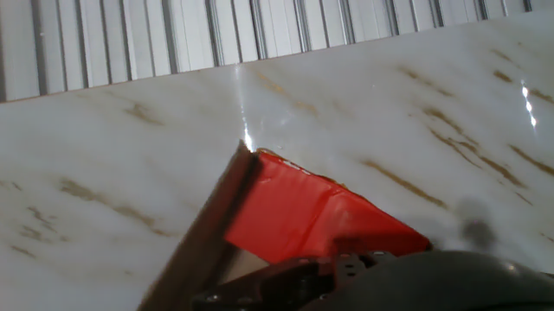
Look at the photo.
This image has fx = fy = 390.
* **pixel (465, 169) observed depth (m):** 0.382
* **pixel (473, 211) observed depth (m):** 0.378
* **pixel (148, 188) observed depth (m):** 0.386
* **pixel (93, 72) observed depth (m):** 0.404
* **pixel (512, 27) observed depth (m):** 0.395
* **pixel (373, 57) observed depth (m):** 0.396
